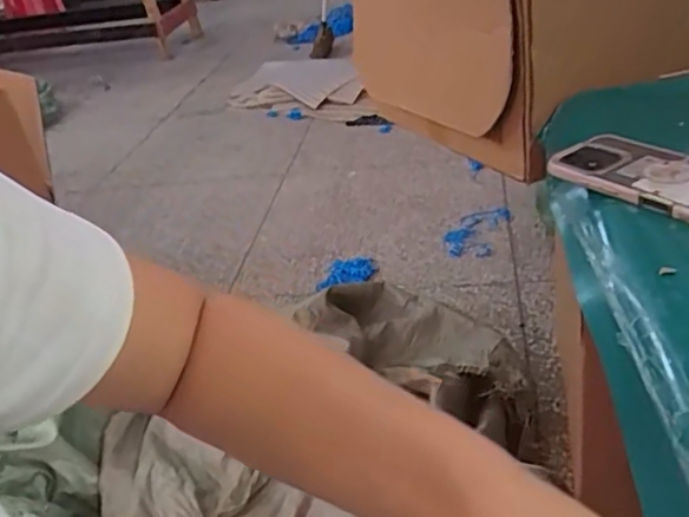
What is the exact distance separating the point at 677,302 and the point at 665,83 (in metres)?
0.311

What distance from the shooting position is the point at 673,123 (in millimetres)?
634

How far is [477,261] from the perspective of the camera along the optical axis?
1886 mm

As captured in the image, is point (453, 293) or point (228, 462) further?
point (453, 293)

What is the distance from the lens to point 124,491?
1.166 m

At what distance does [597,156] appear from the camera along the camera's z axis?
0.589 metres

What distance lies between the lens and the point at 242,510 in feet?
3.753

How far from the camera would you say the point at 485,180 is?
2089mm

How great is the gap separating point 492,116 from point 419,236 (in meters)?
1.325

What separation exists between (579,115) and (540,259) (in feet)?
3.817

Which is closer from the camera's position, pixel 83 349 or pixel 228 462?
pixel 83 349

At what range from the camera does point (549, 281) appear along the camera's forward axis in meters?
1.701

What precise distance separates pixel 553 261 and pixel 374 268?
51.2 cm

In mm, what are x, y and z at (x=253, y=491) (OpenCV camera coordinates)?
(-153, 391, 1161)

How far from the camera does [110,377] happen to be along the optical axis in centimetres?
33.5

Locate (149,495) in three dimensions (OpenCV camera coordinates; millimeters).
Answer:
(-324, 393, 1158)

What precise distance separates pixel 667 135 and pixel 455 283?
3.969 feet

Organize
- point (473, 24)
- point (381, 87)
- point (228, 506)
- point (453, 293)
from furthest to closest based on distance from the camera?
point (453, 293), point (228, 506), point (381, 87), point (473, 24)

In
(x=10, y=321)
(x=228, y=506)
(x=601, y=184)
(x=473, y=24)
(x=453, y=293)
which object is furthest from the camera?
(x=453, y=293)

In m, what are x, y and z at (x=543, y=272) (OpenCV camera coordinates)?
(0.521, 0.035, 1.781)

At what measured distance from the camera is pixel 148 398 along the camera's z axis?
0.336 m

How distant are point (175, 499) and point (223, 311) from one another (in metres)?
0.909

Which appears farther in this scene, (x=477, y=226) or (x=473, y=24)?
(x=477, y=226)
